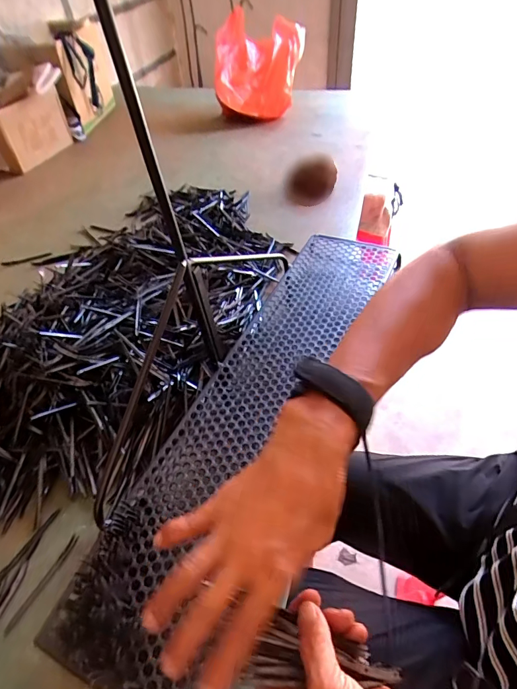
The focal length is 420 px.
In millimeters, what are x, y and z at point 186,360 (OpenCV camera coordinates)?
(-97, 21, 560)

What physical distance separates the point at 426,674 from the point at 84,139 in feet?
4.245

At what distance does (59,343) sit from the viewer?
50.8 centimetres

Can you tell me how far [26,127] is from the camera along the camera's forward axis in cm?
100.7

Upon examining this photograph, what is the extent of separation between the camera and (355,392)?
0.280 metres

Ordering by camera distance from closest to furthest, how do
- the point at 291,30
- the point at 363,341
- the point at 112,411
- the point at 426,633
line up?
the point at 363,341 < the point at 426,633 < the point at 112,411 < the point at 291,30

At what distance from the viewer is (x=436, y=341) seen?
13.14 inches

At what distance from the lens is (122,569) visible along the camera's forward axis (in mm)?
355

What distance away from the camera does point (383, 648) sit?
397 mm

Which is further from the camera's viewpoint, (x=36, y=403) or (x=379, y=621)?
(x=36, y=403)

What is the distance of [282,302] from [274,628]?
0.375 m

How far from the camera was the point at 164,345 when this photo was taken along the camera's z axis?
56.1cm

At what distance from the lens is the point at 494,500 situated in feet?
1.537

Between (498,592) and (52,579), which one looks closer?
(498,592)

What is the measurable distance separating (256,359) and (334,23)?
1021mm

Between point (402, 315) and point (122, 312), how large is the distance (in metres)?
0.387

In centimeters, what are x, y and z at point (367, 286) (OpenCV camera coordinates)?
(14.9, -7.9, 56.4)

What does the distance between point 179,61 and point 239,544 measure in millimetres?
1771

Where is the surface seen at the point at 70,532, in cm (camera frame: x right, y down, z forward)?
(-20.6, 20.6, 46.1)

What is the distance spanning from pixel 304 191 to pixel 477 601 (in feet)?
2.604

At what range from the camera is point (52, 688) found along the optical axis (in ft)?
1.209

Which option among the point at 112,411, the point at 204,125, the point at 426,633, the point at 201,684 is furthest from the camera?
the point at 204,125

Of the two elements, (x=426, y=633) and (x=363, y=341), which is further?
(x=426, y=633)
